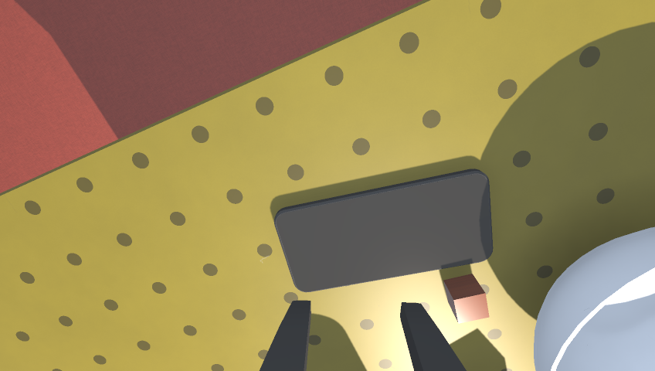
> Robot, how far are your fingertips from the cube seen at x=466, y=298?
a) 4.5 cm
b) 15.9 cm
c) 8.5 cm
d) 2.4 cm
b)
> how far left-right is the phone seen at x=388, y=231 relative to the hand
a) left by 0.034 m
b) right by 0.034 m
b)
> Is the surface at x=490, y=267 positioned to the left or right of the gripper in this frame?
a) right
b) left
a)
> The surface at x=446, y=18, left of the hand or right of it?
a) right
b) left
a)
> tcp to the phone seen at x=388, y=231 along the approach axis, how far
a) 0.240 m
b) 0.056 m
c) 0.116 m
c)
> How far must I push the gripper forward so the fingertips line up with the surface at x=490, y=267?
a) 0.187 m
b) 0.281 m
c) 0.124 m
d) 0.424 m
c)
